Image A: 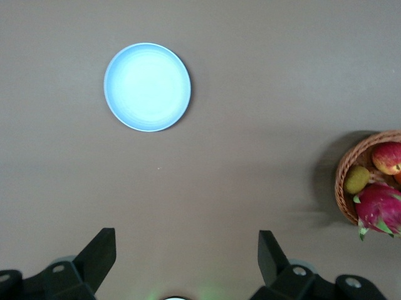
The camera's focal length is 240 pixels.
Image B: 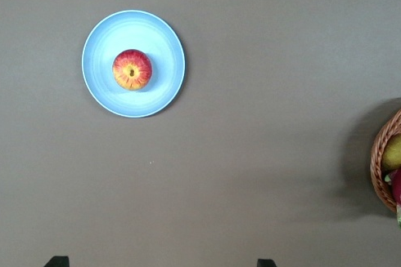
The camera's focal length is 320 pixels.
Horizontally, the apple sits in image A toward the right.
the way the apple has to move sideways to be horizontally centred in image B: right.
